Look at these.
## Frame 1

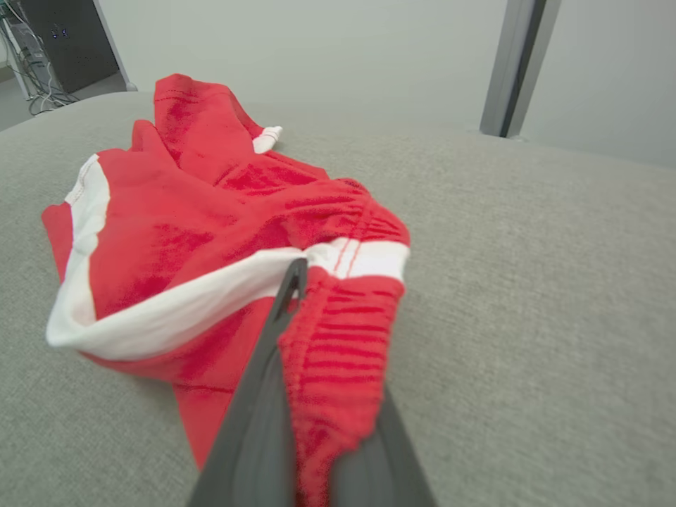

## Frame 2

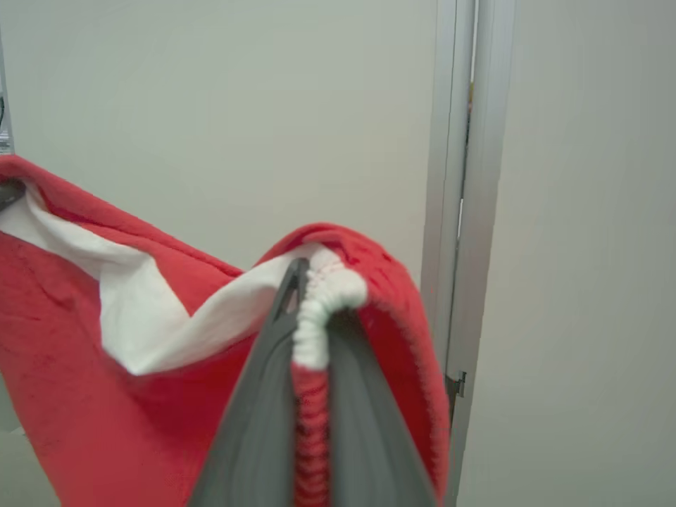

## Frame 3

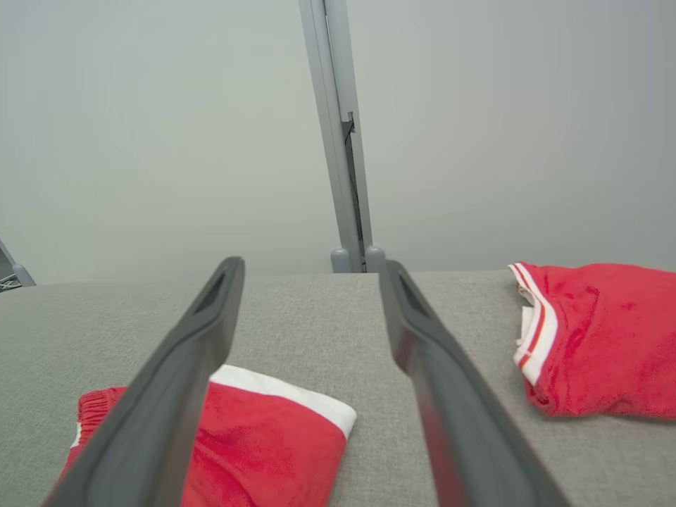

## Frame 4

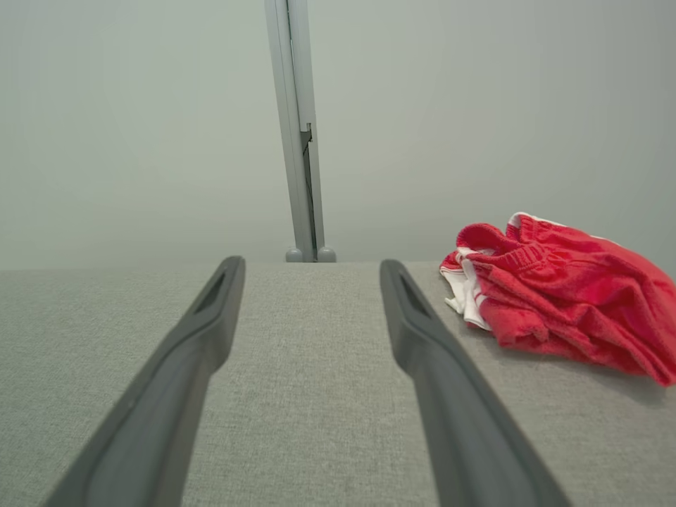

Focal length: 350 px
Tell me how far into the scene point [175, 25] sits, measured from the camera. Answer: 0.574 m.
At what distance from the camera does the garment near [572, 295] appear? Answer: 0.258 m.
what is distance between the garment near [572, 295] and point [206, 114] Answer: 0.640 m.
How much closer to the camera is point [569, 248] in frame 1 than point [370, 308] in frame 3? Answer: 0.147 m.
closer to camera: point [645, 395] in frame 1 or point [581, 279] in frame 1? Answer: Point [645, 395] in frame 1.
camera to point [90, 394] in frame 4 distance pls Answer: 0.256 m.
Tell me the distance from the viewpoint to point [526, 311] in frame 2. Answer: 0.351 m.
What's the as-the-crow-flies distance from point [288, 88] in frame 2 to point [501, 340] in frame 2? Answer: 0.391 m.
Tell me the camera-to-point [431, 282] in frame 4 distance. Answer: 0.399 m.
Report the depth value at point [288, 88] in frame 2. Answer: 0.444 m.
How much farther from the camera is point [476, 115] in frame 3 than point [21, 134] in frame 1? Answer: 0.152 m.
